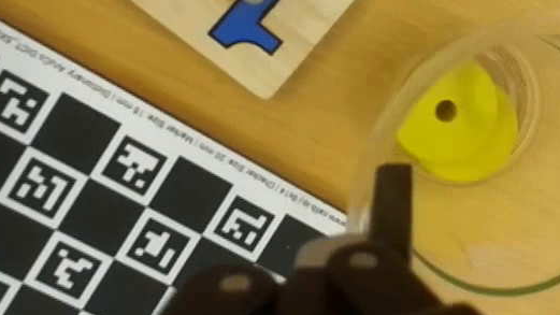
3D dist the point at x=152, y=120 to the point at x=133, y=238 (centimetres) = 3.9
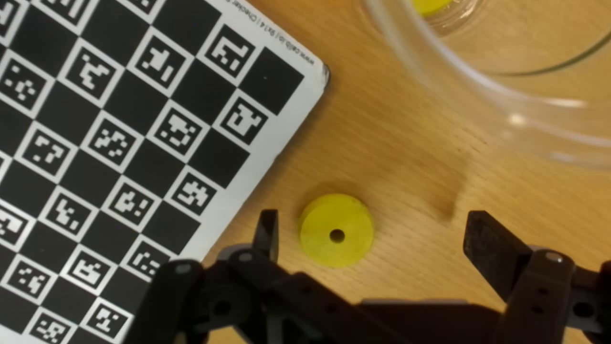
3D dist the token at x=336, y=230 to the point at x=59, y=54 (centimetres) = 13.8
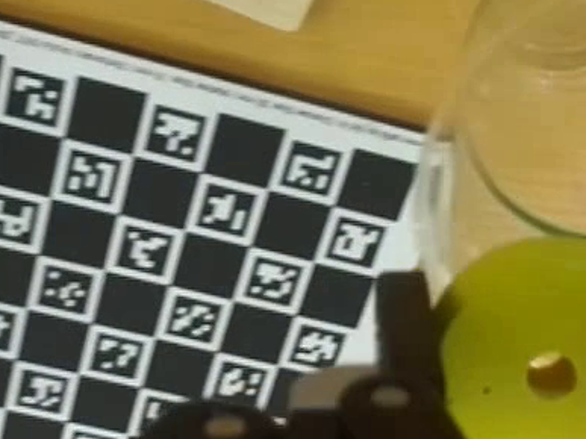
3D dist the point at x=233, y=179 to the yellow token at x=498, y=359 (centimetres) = 17.1
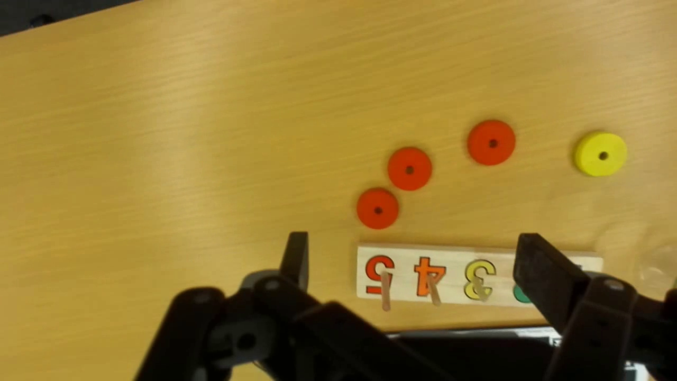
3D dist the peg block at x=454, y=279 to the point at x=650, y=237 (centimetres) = 17.2
